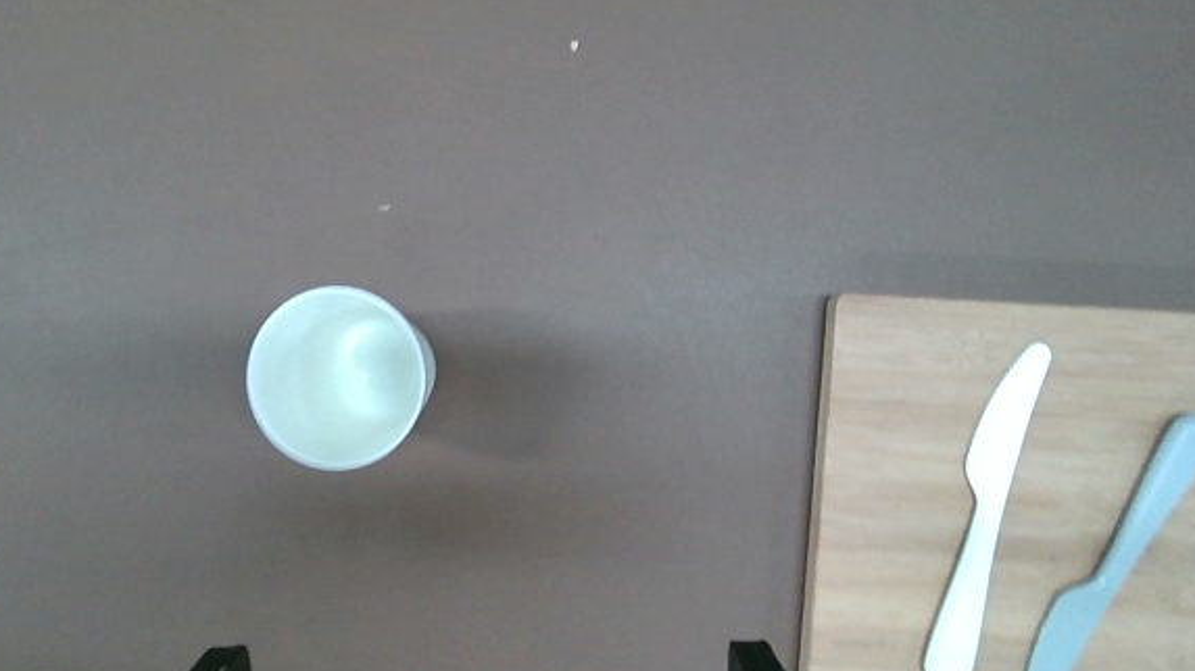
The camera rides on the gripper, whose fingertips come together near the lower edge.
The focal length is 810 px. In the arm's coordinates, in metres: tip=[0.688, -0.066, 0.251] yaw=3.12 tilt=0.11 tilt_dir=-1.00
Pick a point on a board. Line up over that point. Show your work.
Board: at (881, 484)
Where the gripper would land: (549, 469)
Offset right in the picture ≈ 0.163 m
Offset up in the picture ≈ -0.005 m
Picture right, in the arm's axes = (cos(yaw), sin(yaw)) = (cos(3.12), sin(3.12)) = (-1.000, 0.022)
Picture up, in the arm's axes = (-sin(yaw), cos(yaw)) = (-0.022, -1.000)
Move = offset right × picture right + offset up × picture up = 0.163 × (-1.000, 0.022) + (-0.005) × (-0.022, -1.000) = (-0.163, 0.009) m
Target = tip + move = (0.688, -0.066) + (-0.163, 0.009) = (0.525, -0.057) m
Length of the move = √((-0.163)² + 0.009²) = 0.163 m
Lined up to begin with (within 0.02 m)? 0.163 ≥ 0.02, so no
